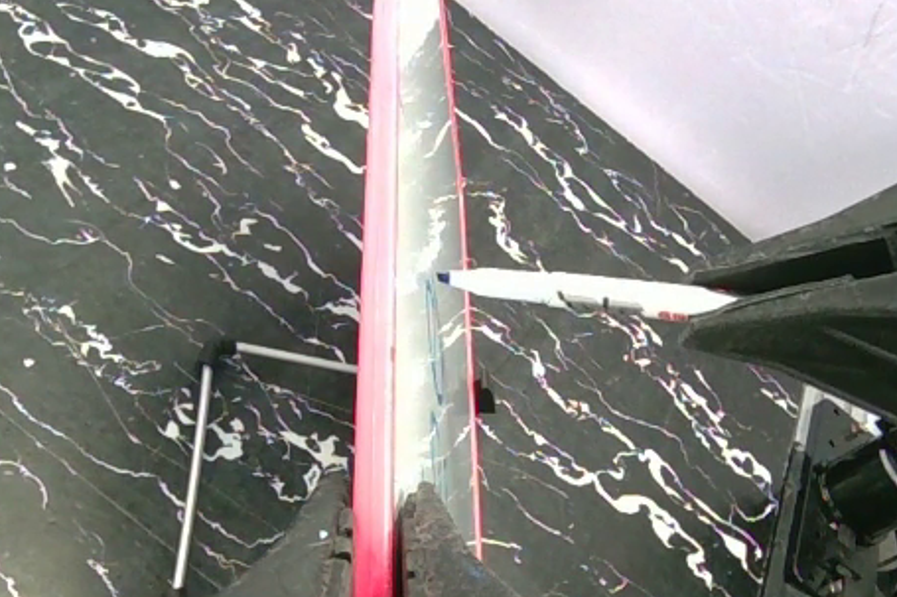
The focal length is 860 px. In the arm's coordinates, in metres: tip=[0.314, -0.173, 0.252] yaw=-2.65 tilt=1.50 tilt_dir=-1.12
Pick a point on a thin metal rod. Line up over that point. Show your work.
Thin metal rod: pixel (194, 483)
Going straight down, the gripper lands at: (379, 496)
Error right in the picture: about 0.018 m (measured in the arm's xy plane; from this camera angle, the point appears left of the landing spot)
Error up in the picture: about 0.127 m
Picture right, in the arm's axes = (cos(yaw), sin(yaw)) = (cos(-2.65), sin(-2.65)) = (-0.882, -0.472)
Picture up, in the arm's axes = (-sin(yaw), cos(yaw)) = (0.472, -0.882)
Move = error right * picture right + error up * picture up = 0.018 * (-0.882, -0.472) + 0.127 * (0.472, -0.882) = (0.044, -0.121) m
Goal = tip + move = (0.314, -0.173) + (0.044, -0.121) = (0.358, -0.294) m
Length of the move = sqrt(0.044^2 + (-0.121)^2) = 0.129 m
Lined up before moving (within 0.02 m)? 0.129 >= 0.02, so no
